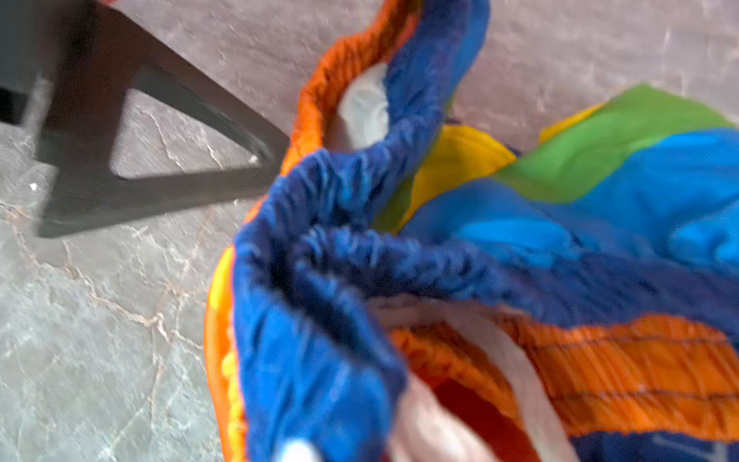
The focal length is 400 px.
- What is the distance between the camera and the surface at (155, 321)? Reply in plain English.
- Depth: 7.6 inches.
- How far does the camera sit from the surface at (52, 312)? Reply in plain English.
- The depth is 7.5 inches.
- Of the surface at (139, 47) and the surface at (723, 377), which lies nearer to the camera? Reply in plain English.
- The surface at (139, 47), it seems.
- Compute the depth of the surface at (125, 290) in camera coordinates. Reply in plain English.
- 7.8 inches or so.
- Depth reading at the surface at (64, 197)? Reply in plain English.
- Looks like 3.5 inches.
